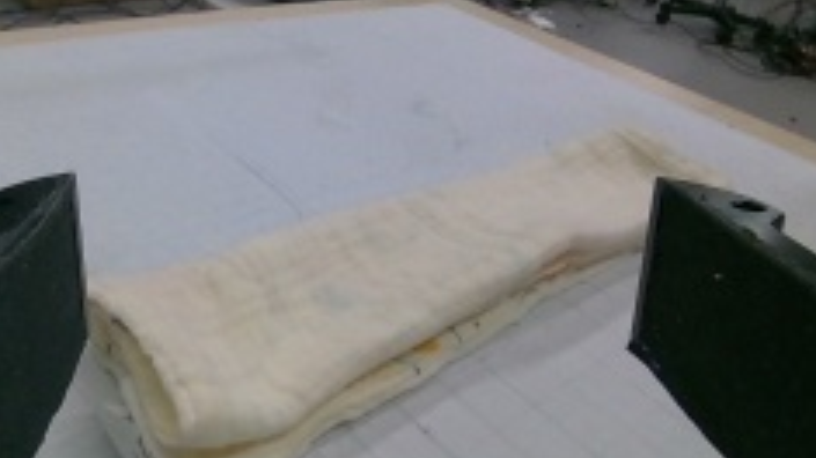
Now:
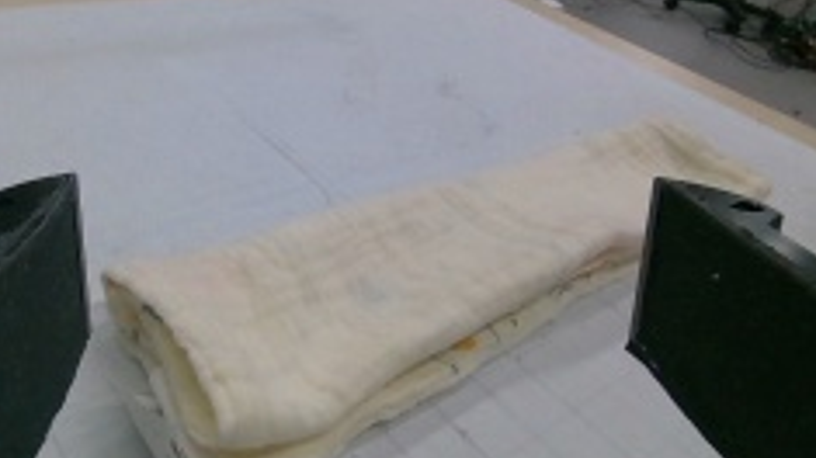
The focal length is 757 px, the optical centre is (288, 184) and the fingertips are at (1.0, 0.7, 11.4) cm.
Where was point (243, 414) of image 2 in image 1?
[204, 414]
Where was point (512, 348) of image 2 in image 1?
[475, 349]
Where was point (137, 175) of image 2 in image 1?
[113, 201]
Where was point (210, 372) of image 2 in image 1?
[173, 377]
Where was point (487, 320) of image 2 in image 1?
[448, 323]
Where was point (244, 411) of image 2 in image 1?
[205, 411]
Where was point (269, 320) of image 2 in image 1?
[235, 329]
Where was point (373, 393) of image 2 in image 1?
[335, 394]
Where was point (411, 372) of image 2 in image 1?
[373, 374]
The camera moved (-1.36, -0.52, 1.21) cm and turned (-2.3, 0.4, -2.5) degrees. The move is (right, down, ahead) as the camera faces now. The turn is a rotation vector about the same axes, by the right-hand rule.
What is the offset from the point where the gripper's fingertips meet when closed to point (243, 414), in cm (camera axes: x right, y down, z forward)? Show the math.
Match in image 1: (204, 414)
Lens distortion: small
Corrected for the turn = (204, 414) rotated by (2.3, -0.4, 2.5) degrees = (190, 377)
Shift in x = 190 - 243 = -53 px
Pixels from centre = 190 - 288 = -98 px
Depth = (focal length × move right - pixels from centre × move ahead) / shift = (757 × (-1.36) - (-98) × 1.21) / (-53) = (-1029.52 - (-118.58)) / (-53) = -910.94 / (-53) = 17.2 cm
Right of the camera = (x - centre x) × depth / focal length = (243 - 288) × 17.2 / 757 = -1.0 cm
Down from the camera = (y - centre y) × depth / focal length = (414 - 184) × 17.2 / 757 = 5.2 cm
Offset = (right, down, depth) - fingertips = (-1.0, 5.2, 17.2) - (1.0, 0.7, 11.4) = (-2.0, 4.5, 5.8) cm
Is that point where the fingertips would close? no
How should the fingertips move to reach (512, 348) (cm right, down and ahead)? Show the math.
Match in image 1: (475, 349)
Lens distortion: small
Corrected for the turn = (475, 349) rotated by (2.3, -0.4, 2.5) degrees = (461, 325)
Shift in x = 461 - 512 = -51 px
Pixels from centre = 461 - 288 = 173 px
Depth = (focal length × move right - pixels from centre × move ahead) / shift = (757 × (-1.36) - 173 × 1.21) / (-51) = (-1029.52 - 209.33) / (-51) = -1238.85 / (-51) = 24.3 cm
Right of the camera = (x - centre x) × depth / focal length = (512 - 288) × 24.3 / 757 = 7.2 cm
Down from the camera = (y - centre y) × depth / focal length = (348 - 184) × 24.3 / 757 = 5.3 cm
Offset = (right, down, depth) - fingertips = (7.2, 5.3, 24.3) - (1.0, 0.7, 11.4) = (6.2, 4.6, 12.9) cm
Is that point where the fingertips would close? no
